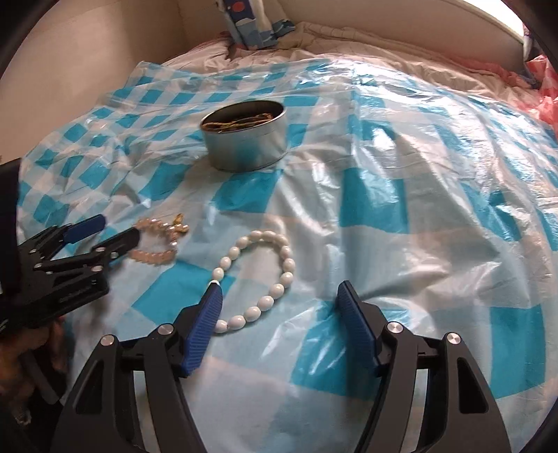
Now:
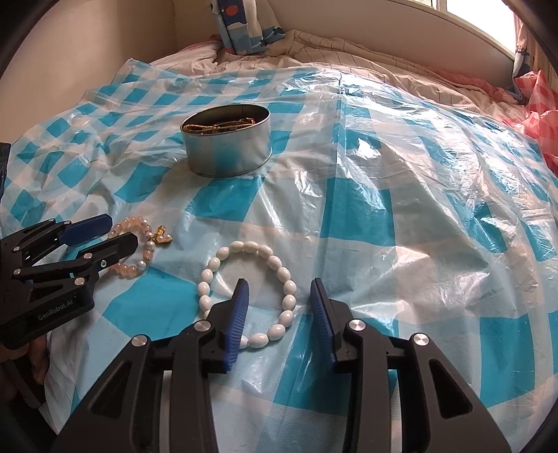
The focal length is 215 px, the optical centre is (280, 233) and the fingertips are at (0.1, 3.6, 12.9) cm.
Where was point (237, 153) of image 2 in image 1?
[256, 148]
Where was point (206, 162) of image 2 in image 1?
[227, 158]
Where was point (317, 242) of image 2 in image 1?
[335, 230]
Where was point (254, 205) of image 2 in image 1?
[274, 197]
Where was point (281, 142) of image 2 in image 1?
[298, 135]
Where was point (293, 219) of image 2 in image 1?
[312, 209]
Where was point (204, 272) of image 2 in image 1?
[222, 259]
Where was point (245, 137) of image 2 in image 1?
[263, 132]
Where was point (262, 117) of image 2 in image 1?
[278, 112]
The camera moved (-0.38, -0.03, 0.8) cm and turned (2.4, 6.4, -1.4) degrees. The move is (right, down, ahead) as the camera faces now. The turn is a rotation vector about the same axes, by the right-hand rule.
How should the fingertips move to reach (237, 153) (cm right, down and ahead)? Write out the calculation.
In image 1: (256, 148)
Lens distortion: small
Corrected for the turn = (256, 148) rotated by (-2.4, -6.4, 1.4) degrees = (234, 156)
Disparity in x = 234 − 237 = -3 px, too small to triangulate
Depth ≈ 19.1 cm
Right of the camera ≈ -4.0 cm
Down from the camera ≈ -7.6 cm
Offset = (right, down, depth) − fingertips = (-4.0, -7.6, 19.1) − (0.1, 3.6, 12.9) = (-4.1, -11.2, 6.2) cm
Would closing now pinch that exact spot? no
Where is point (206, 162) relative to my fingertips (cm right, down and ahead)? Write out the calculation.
In image 1: (227, 158)
Lens distortion: small
Corrected for the turn = (227, 158) rotated by (-2.4, -6.4, 1.4) degrees = (203, 164)
Disparity in x = 203 − 206 = -3 px, too small to triangulate
Depth ≈ 19.3 cm
Right of the camera ≈ -7.2 cm
Down from the camera ≈ -7.0 cm
Offset = (right, down, depth) − fingertips = (-7.2, -7.0, 19.3) − (0.1, 3.6, 12.9) = (-7.3, -10.6, 6.4) cm
Would closing now pinch that exact spot? no
